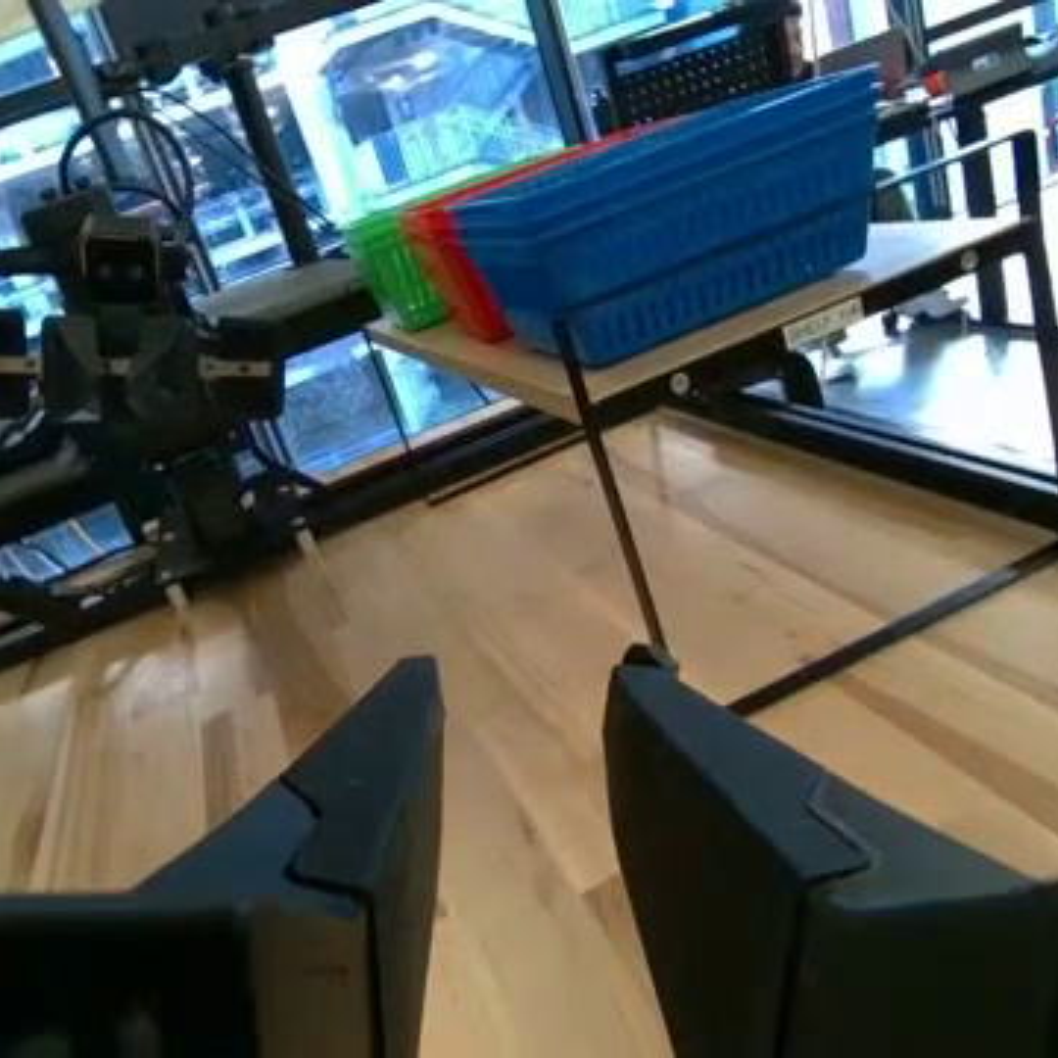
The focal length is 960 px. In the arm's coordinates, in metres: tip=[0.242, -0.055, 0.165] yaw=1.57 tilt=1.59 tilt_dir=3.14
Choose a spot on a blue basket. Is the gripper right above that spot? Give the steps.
Blue basket: pixel (665, 233)
Going straight down, the gripper lands: below the picture
Offset right in the picture ≈ 0.077 m
Offset up in the picture ≈ 0.269 m
Picture right, in the arm's axes = (cos(yaw), sin(yaw)) = (cos(1.57), sin(1.57)) = (0.001, 1.000)
Picture up, in the arm's axes = (-sin(yaw), cos(yaw)) = (-1.000, 0.001)
Move = offset right * picture right + offset up * picture up = 0.077 * (0.001, 1.000) + 0.269 * (-1.000, 0.001) = (-0.269, 0.077) m
Target = tip + move = (0.242, -0.055) + (-0.269, 0.077) = (-0.027, 0.022) m
Distance to move = sqrt((-0.269)^2 + 0.077^2) = 0.280 m
Lined up (within 0.02 m)? 0.280 >= 0.02, so no
